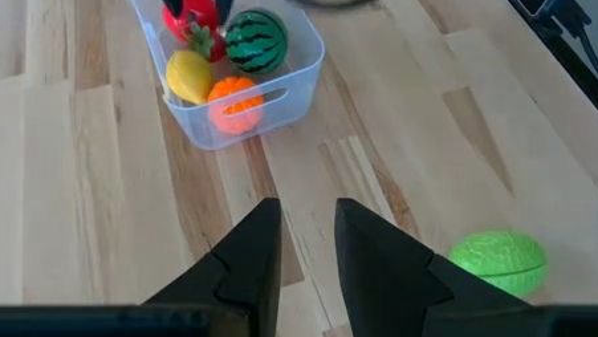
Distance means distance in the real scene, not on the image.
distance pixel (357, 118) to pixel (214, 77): 15.0 centimeters
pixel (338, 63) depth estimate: 44.7 centimeters
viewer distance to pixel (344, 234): 9.7 centimeters
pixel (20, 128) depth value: 41.2 centimeters
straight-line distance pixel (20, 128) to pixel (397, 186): 37.0 centimeters
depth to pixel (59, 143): 40.5 centimeters
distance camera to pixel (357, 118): 41.6 centimeters
